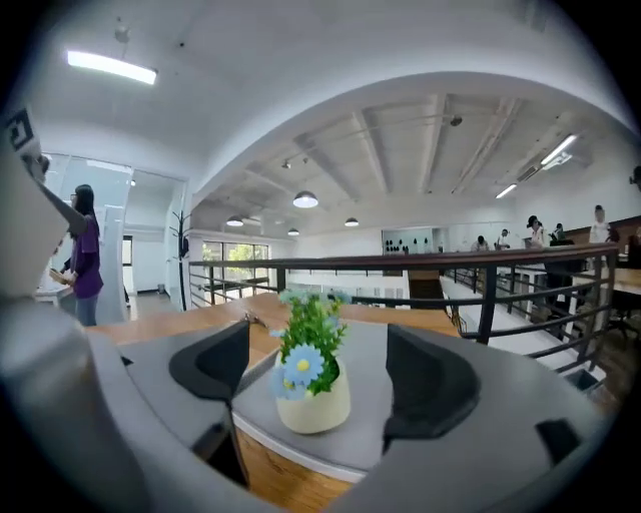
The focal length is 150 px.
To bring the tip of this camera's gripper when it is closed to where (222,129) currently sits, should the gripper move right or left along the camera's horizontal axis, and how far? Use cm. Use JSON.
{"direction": "left", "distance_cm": 172.2}

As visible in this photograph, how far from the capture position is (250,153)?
1492 millimetres

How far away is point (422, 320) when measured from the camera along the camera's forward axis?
18.73 inches

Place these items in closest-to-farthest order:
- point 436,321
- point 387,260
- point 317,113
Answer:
point 436,321, point 387,260, point 317,113

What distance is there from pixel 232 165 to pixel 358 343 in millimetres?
2250

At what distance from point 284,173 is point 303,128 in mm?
3651

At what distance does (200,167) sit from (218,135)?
0.70m

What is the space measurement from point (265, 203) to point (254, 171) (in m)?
2.33

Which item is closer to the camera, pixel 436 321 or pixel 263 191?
pixel 436 321

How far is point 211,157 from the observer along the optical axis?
205.1cm

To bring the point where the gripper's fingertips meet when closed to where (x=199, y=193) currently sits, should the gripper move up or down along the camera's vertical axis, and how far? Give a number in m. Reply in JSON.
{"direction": "up", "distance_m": 1.125}

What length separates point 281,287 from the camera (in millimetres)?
1131

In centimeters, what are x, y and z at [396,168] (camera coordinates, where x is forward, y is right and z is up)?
(441.2, 259.7, 285.3)

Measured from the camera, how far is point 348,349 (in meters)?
0.34

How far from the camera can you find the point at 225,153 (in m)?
1.71

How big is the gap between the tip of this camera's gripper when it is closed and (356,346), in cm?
32.6

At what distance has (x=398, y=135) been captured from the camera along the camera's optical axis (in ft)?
9.64

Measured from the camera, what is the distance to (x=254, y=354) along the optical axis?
33.4 centimetres

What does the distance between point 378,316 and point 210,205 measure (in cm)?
680.6

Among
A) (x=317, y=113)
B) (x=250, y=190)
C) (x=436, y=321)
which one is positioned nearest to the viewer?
(x=436, y=321)

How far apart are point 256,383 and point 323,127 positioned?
405.9 cm

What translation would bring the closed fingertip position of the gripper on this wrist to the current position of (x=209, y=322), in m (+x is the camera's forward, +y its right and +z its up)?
(0.387, -0.425, -0.219)

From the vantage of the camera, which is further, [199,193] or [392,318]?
[199,193]

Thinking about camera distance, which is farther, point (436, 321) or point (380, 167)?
point (380, 167)

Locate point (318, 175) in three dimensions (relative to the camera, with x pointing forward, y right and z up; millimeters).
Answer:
(4756, -4, 2597)

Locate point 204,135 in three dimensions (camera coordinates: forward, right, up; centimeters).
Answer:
(217.6, -233.1, 240.0)

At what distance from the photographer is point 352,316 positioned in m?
0.58
